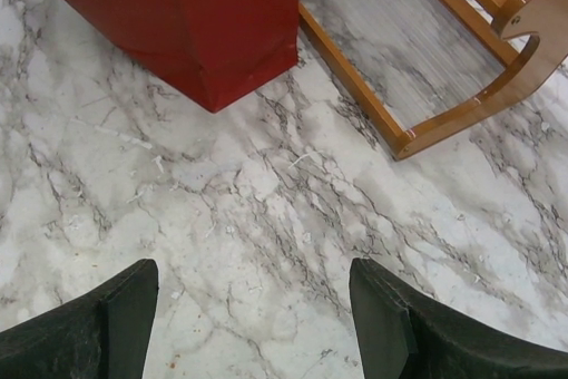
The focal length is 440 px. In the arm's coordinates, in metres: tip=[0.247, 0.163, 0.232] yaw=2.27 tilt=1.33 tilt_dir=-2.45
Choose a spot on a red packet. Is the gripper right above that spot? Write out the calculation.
Red packet: at (203, 12)
Spot straight below the gripper: (250, 357)
Offset right in the image ≈ -0.041 m
Offset up in the image ≈ 0.249 m
Image right, in the arm's axes = (cos(yaw), sin(yaw)) = (cos(2.27), sin(2.27)) = (-0.644, 0.765)
Image up, in the arm's axes = (-sin(yaw), cos(yaw)) = (-0.765, -0.644)
Move = offset right * image right + offset up * image up = -0.041 * (-0.644, 0.765) + 0.249 * (-0.765, -0.644) = (-0.164, -0.192) m
Target = tip + move = (0.247, 0.163) + (-0.164, -0.192) = (0.083, -0.029) m
Length of the move = sqrt((-0.164)^2 + (-0.192)^2) = 0.253 m
Lined up (within 0.02 m)? 0.253 >= 0.02, so no
